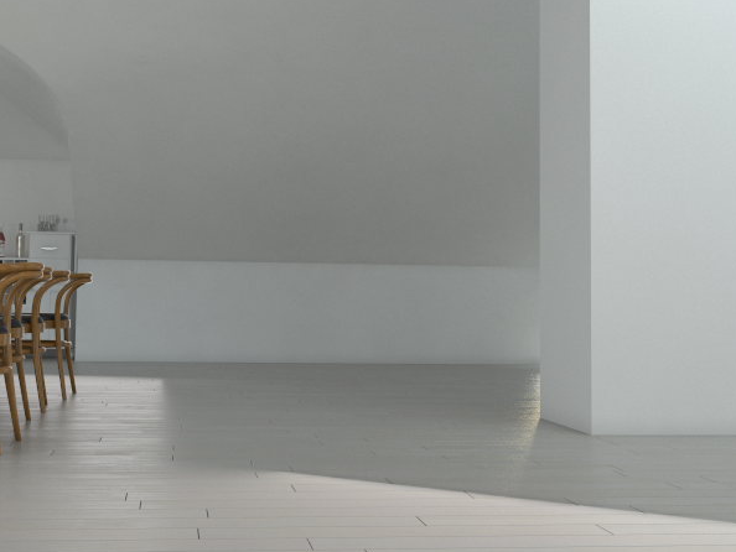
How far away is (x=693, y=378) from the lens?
5.21m

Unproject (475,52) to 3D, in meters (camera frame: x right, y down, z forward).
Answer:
(0.80, -1.67, 8.18)

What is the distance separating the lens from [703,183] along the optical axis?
5238 millimetres

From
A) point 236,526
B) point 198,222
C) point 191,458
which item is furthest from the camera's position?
point 198,222

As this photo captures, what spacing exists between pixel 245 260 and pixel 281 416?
4.45 m

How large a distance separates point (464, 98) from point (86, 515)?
6088mm

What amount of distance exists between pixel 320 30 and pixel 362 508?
523 centimetres

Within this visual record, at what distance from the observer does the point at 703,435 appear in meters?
5.22

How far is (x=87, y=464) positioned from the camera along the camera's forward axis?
391cm

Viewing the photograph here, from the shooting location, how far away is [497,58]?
8.26 m

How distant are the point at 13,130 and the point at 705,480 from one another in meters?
7.84

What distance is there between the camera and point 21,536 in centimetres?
275

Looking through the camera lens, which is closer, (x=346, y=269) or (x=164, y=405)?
(x=164, y=405)

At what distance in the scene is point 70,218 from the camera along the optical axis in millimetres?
10350

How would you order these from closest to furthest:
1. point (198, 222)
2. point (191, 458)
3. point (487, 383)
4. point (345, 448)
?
point (191, 458) < point (345, 448) < point (487, 383) < point (198, 222)

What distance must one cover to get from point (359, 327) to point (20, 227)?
327 cm

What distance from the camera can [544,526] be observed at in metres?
3.06

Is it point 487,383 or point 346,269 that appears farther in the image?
point 346,269

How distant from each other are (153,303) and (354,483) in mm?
6407

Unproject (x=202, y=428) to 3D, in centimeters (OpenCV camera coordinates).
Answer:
(-76, 70, 502)

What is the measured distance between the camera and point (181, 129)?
27.9 ft

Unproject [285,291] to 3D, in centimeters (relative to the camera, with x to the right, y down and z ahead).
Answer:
(-75, 14, 999)

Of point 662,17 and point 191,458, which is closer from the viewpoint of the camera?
point 191,458
